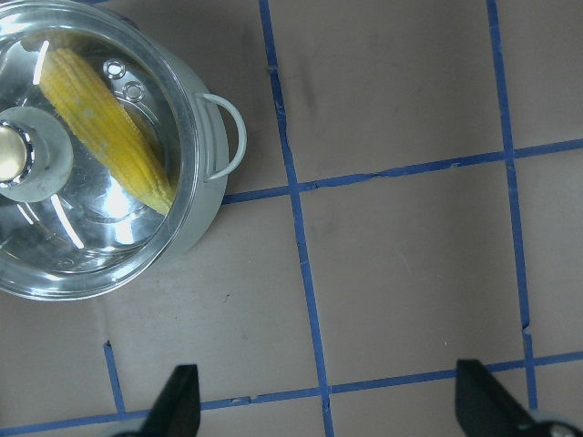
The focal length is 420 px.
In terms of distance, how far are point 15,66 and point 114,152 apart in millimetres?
116

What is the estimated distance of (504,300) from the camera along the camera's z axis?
47.5 centimetres

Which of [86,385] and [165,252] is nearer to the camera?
[165,252]

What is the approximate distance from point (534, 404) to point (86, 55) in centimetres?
60.6

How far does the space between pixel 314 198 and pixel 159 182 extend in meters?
0.167

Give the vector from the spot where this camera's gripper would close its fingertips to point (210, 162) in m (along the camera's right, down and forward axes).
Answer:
(-0.084, -0.105, 0.196)

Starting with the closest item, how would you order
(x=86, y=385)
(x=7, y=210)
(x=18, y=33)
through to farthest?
1. (x=18, y=33)
2. (x=7, y=210)
3. (x=86, y=385)

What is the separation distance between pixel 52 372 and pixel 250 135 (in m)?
0.371

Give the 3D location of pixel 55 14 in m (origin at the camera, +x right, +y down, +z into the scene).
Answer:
(-0.194, -0.162, 0.336)

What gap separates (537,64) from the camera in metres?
0.446

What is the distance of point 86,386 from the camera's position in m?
0.504

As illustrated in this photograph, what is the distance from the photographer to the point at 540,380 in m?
0.484

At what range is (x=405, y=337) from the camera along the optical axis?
1.585ft

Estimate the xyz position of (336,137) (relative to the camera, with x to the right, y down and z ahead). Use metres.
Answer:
(0.043, -0.085, 0.462)

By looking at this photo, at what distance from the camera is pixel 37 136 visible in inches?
11.57

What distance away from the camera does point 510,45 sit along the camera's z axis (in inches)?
17.52

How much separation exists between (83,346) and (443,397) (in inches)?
16.84

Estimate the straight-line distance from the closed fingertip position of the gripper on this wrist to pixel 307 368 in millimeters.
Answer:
352

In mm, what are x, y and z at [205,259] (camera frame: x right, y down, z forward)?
(-105, 51, 482)

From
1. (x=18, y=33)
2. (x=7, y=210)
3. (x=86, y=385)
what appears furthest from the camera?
(x=86, y=385)

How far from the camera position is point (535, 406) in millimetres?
487

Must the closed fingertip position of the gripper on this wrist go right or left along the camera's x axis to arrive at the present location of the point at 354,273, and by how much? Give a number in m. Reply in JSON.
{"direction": "right", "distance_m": 0.055}

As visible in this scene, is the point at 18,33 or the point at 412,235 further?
the point at 412,235

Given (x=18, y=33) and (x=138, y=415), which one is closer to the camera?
(x=18, y=33)

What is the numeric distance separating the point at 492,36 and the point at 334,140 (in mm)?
198

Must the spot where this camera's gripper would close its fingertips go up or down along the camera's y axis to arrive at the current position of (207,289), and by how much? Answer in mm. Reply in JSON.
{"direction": "down", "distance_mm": 26}

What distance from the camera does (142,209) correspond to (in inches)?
17.03
